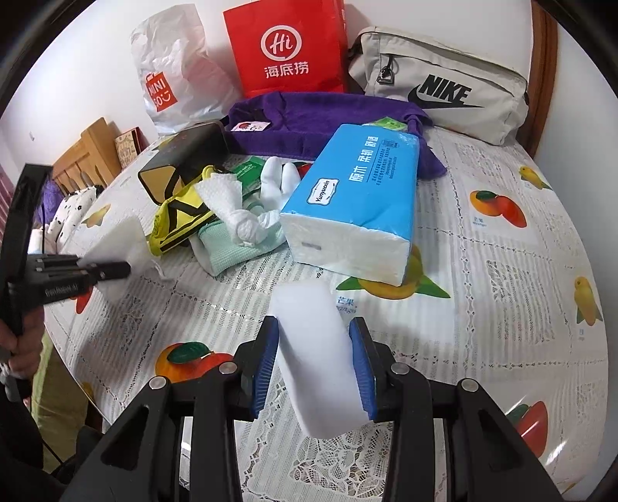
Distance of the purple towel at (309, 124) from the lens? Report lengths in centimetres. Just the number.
35.1
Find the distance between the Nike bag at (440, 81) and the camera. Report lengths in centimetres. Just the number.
27.3
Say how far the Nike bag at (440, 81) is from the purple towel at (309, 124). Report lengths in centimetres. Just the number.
24.9
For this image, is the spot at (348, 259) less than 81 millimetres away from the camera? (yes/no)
No
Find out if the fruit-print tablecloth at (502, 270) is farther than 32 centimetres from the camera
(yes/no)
No
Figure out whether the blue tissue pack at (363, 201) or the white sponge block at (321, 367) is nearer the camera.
white sponge block
